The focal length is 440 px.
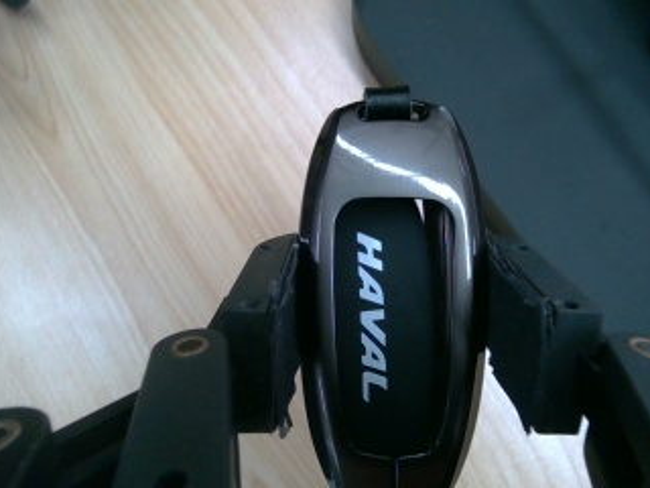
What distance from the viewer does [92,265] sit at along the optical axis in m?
0.236

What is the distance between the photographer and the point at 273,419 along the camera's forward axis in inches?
2.95

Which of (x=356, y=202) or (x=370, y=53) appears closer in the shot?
(x=356, y=202)

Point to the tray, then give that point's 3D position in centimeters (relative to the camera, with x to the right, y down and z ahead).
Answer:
[612, 153], at (15.4, -4.9, 22.7)

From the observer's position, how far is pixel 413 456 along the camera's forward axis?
3.45 inches

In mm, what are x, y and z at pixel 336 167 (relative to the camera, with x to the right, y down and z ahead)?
(2, -14, 83)

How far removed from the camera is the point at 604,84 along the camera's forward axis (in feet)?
0.766

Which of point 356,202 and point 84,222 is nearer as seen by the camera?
point 356,202

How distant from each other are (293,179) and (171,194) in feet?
0.215

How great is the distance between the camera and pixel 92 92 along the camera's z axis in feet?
0.831

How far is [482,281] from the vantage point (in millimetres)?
86

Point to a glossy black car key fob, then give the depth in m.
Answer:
(391, 295), 0.084 m

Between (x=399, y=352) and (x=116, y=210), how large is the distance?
8.01 inches

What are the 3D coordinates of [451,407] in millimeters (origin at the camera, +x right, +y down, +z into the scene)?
(25, 32, 85)

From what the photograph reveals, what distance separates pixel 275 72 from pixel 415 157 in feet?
0.627

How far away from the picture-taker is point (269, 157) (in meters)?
0.240

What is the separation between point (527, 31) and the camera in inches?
9.54

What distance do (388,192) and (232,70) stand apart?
20.2 centimetres
